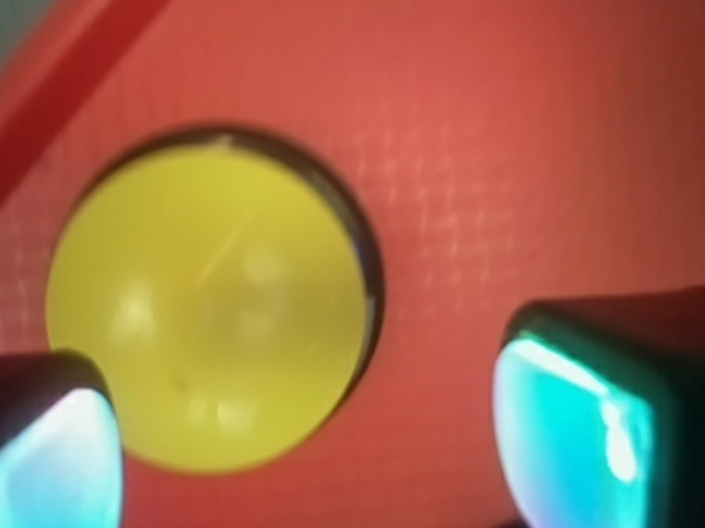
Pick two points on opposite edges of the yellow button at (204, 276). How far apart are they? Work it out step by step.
Real span ≈ 7.3 cm
Edge pixels: (122, 162), (315, 429)
Apparent span = sqrt((315 - 122)^2 + (429 - 162)^2) = 329 px
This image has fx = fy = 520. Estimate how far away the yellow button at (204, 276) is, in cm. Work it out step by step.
Distance from the camera = focal length * real span / apparent span = 520 * 7.3 / 329 = 11.5 cm
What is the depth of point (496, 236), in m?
0.149
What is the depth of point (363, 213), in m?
0.143
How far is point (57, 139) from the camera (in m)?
0.142
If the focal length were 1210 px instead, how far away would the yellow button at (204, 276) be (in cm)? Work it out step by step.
Distance from the camera = focal length * real span / apparent span = 1210 * 7.3 / 329 = 26.8 cm
